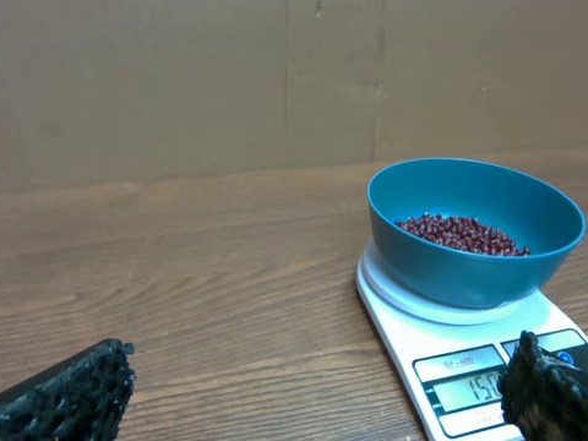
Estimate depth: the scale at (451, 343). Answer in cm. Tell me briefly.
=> Maybe 29.6 cm.
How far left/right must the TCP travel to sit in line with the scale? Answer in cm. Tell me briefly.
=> Estimate: 9.4 cm to the right.
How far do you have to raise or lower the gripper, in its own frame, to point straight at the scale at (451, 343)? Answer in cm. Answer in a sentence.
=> Shift 14.0 cm down.
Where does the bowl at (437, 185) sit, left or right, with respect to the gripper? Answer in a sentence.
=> I'm going with right.
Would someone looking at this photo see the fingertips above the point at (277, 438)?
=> Yes.
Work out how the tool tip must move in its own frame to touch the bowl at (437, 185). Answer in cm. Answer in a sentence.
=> It's 11.3 cm to the right, 7.2 cm down and 30.5 cm forward in the gripper's frame.
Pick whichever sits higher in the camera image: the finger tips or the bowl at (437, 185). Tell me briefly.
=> The bowl at (437, 185) is higher in the camera image.
